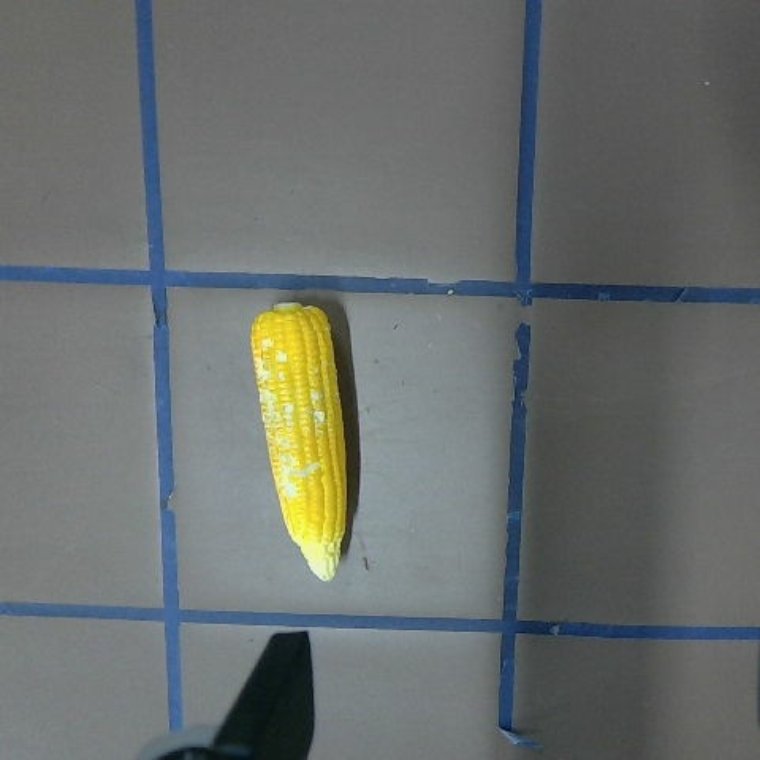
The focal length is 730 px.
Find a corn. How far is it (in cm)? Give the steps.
Position in the image: (290, 336)
Edge pixels: (285, 303), (327, 580)
Size in the image = sqrt((327 - 285)^2 + (580 - 303)^2) = 280 px
True size: about 18.4 cm
Distance = focal length * true size / size in the image = 730 * 18.4 / 280 = 48.0 cm
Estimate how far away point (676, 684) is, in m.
0.529
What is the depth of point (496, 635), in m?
0.523
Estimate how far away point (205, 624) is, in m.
0.523
